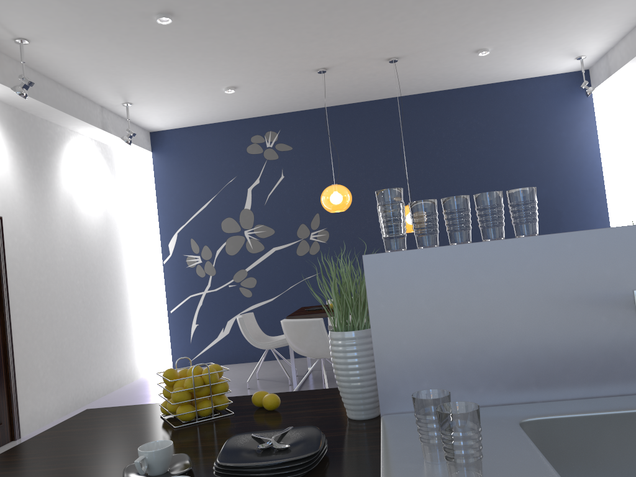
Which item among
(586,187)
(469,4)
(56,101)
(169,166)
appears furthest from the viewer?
(169,166)

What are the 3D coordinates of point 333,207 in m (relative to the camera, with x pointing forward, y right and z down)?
(6.12, 0.17, -0.35)

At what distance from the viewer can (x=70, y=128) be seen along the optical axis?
6488 millimetres

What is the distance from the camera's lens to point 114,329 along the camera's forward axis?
704 centimetres

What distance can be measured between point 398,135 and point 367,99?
67 centimetres

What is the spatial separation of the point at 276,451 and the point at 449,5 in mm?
4780

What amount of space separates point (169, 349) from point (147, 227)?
1.89 m

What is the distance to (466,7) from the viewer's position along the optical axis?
201 inches

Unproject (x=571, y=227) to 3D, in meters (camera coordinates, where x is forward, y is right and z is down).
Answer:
(7.41, 3.40, -0.15)

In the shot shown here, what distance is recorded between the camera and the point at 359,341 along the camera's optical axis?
1.48 meters

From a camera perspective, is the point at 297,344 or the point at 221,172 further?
the point at 221,172

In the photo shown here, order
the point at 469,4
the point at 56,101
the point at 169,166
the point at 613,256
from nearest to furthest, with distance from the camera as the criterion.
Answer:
the point at 613,256
the point at 469,4
the point at 56,101
the point at 169,166

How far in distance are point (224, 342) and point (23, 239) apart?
327 centimetres

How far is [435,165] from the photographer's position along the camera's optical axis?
7647mm

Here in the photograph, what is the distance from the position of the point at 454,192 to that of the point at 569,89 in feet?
6.74

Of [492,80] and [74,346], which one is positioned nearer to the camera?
[74,346]

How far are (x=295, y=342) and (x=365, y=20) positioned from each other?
3.08m

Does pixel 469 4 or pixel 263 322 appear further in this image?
pixel 263 322

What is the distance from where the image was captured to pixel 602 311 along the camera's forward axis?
50.9 inches

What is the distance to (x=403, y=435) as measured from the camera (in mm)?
1165

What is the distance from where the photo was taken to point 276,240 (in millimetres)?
7869

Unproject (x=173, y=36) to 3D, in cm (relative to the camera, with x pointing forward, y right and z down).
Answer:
(504, -132, -184)

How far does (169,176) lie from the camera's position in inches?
318
